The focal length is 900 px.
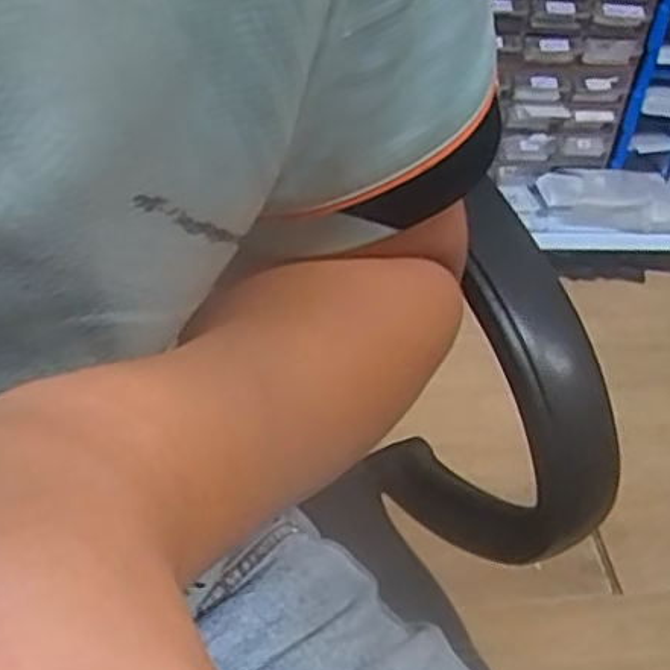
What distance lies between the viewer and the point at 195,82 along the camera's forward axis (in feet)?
0.74

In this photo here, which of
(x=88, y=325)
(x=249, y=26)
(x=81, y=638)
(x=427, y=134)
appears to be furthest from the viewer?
(x=427, y=134)

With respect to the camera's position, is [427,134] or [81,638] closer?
[81,638]

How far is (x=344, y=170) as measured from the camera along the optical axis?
0.973 feet

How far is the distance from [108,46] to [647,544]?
114.8 cm

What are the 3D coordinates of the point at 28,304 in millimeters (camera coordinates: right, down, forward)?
(-77, -7, 239)

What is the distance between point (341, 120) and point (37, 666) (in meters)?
0.21

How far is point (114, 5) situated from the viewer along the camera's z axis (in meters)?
0.21

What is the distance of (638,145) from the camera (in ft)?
5.35

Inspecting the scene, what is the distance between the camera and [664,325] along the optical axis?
1538mm

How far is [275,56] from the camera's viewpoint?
0.763 feet

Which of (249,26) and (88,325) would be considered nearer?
(249,26)

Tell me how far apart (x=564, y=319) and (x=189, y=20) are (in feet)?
1.08

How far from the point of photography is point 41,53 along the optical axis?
0.21m

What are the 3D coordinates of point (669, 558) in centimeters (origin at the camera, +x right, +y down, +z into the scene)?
(45.8, 30.5, 117.2)

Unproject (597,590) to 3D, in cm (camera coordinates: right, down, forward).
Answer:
(34.3, 33.3, 112.3)

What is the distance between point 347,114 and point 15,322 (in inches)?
4.51

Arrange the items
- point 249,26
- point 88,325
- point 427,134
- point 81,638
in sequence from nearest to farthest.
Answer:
point 81,638, point 249,26, point 88,325, point 427,134

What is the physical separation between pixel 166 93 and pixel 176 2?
0.067 ft

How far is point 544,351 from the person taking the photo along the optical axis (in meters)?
0.48

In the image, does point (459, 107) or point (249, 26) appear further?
point (459, 107)

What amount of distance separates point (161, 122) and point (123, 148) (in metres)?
0.01

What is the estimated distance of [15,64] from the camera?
20.7 cm
